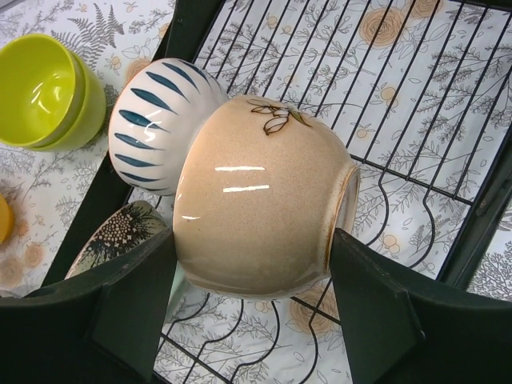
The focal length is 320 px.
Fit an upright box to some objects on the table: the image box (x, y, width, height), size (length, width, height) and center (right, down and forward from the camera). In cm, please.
1. yellow object: [31, 54, 75, 97]; [10.1, 3.7, 5.6]; [-17.8, -7.8, 33.7] cm

